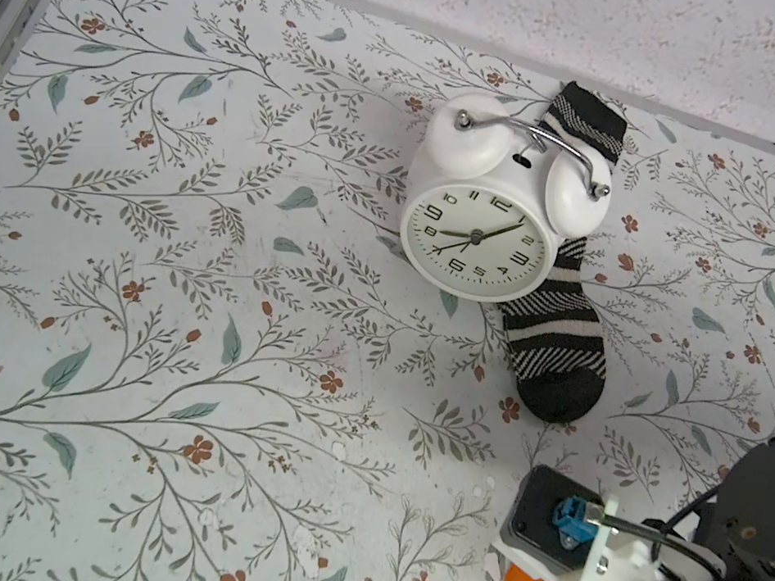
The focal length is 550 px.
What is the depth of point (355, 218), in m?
0.41
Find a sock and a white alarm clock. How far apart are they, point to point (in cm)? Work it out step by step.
Sock: pixel (552, 320), depth: about 40.6 cm
White alarm clock: pixel (509, 187), depth: about 30.5 cm
Gap in the image plane: about 8.8 cm
Depth gap = 40.6 - 30.5 = 10.1 cm
Total distance = sqrt(gap in the image plane^2 + depth gap^2) = sqrt(8.8^2 + 10.1^2) = 13.4 cm
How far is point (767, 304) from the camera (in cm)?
47.6
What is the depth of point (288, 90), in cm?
44.0
